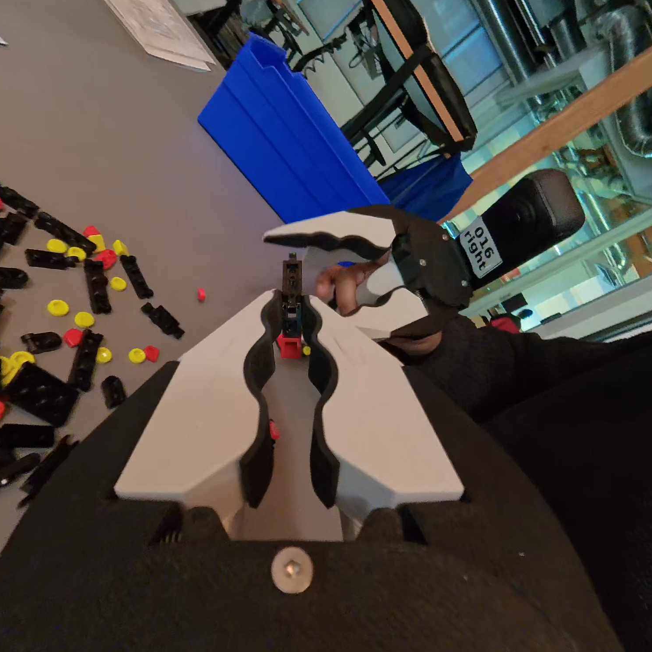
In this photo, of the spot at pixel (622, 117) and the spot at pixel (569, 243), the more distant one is the spot at pixel (569, 243).
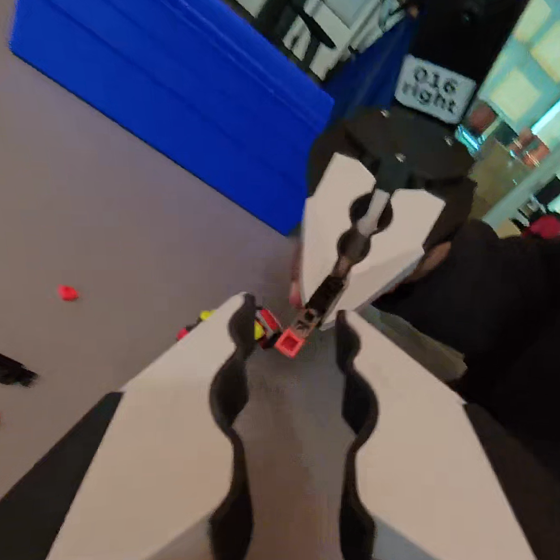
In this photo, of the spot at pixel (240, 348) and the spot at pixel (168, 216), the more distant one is the spot at pixel (168, 216).
